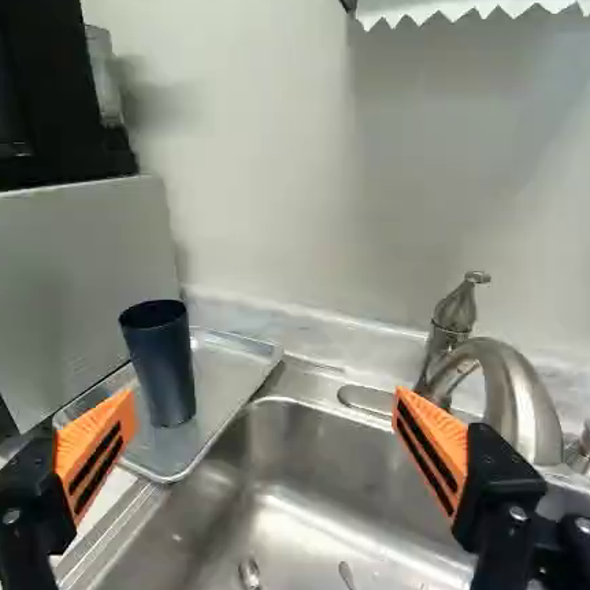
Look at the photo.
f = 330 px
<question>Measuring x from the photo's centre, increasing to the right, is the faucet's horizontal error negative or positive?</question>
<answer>positive</answer>
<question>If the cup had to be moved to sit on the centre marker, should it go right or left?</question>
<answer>right</answer>
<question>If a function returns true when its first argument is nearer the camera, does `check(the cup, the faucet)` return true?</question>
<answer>no</answer>
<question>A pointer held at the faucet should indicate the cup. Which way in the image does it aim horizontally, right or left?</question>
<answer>left</answer>
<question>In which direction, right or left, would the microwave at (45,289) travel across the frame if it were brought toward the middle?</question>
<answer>right</answer>
